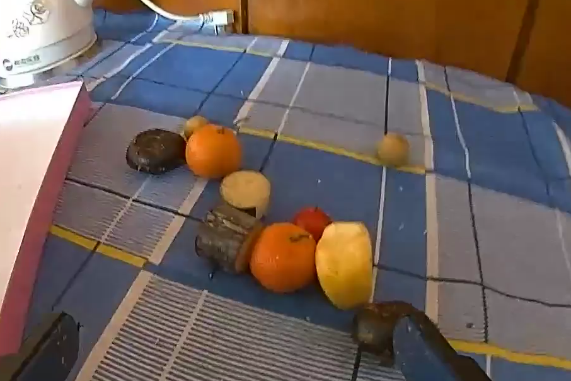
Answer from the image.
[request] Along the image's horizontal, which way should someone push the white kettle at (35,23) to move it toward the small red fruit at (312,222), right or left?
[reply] right
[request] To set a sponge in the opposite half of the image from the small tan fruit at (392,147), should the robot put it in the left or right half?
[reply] left
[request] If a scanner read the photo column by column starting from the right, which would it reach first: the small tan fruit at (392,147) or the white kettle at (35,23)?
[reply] the small tan fruit
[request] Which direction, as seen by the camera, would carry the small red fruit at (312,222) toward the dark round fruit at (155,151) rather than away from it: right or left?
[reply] left
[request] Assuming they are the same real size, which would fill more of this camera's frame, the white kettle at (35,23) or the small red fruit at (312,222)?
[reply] the small red fruit
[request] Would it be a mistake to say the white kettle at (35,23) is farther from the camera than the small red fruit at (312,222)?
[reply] no
